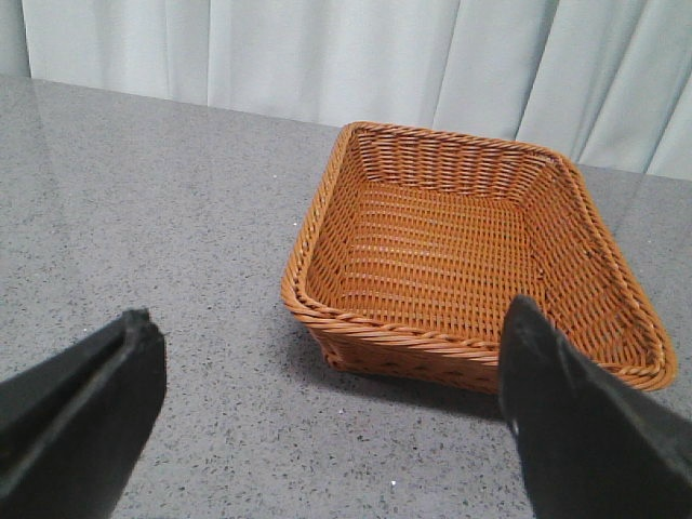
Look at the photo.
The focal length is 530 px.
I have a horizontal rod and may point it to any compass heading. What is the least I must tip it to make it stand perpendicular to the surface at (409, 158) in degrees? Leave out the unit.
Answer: 18
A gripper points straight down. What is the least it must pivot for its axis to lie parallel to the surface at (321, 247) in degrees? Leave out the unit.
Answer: 25
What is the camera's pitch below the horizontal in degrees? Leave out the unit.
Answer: 35
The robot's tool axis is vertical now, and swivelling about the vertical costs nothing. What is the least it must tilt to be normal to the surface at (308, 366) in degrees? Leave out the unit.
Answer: 0
